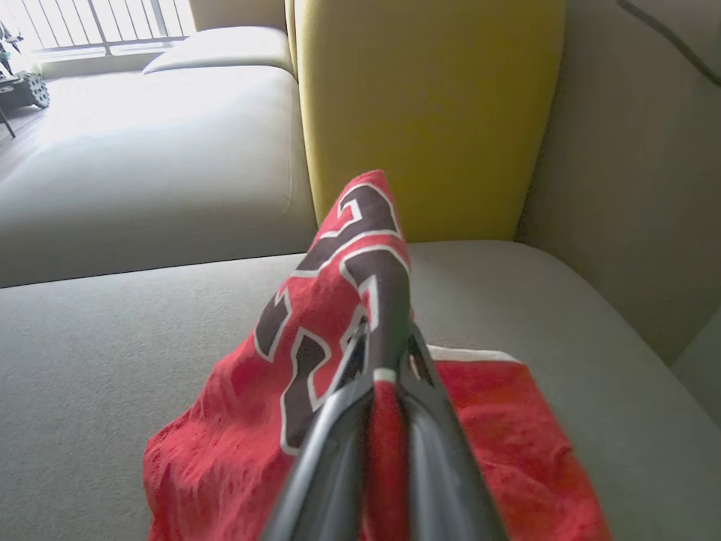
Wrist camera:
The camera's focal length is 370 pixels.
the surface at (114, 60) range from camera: 316.2 cm
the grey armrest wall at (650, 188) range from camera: 35.6 cm
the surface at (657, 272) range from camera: 42.5 cm
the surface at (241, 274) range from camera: 41.7 cm
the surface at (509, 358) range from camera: 28.1 cm
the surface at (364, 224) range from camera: 12.5 cm
